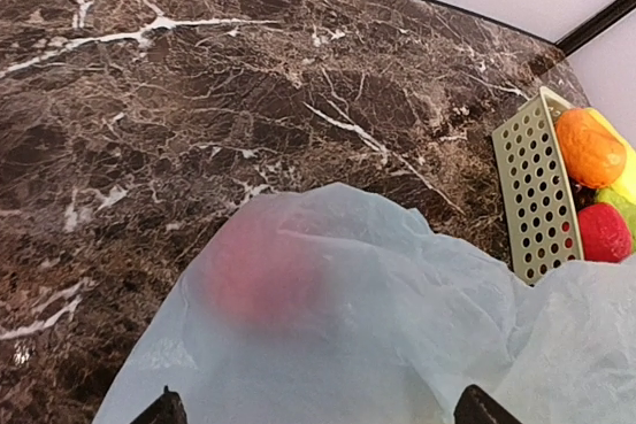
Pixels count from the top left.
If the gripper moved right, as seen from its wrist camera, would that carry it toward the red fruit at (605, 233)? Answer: yes
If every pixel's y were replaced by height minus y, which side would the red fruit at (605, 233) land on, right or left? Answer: right
